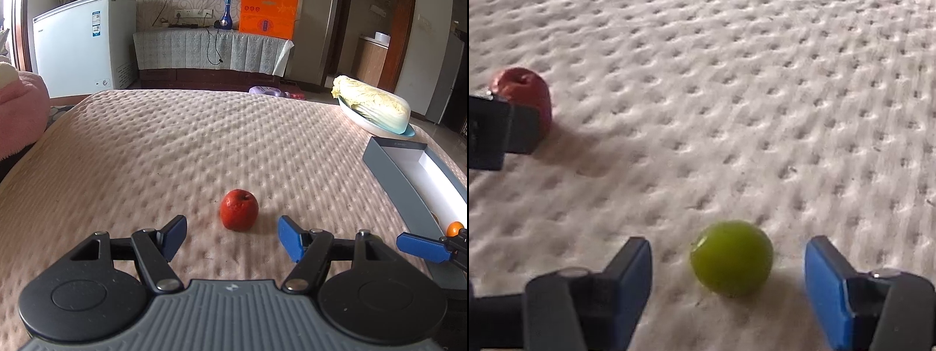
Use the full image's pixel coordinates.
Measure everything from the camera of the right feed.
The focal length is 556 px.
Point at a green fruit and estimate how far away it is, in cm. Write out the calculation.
Pixel: (732, 257)
Endpoints: (695, 243), (770, 273)
Apparent span = sqrt((770 - 695)^2 + (273 - 243)^2) = 81 px
True span ≈ 2.7 cm
Depth = focal length * true span / apparent span = 556 * 2.7 / 81 = 18.5 cm
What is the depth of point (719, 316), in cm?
18.1
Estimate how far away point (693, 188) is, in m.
0.23
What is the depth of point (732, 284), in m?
0.18
